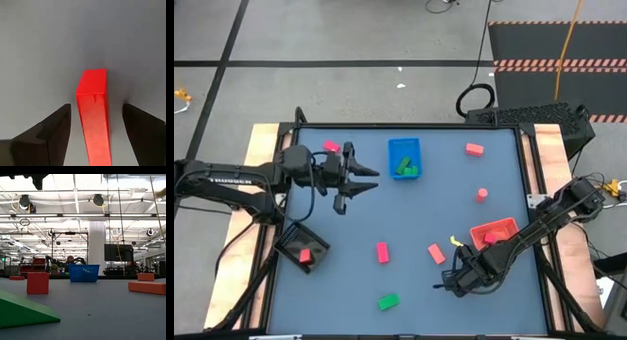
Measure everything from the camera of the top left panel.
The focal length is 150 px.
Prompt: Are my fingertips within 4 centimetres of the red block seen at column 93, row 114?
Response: Yes

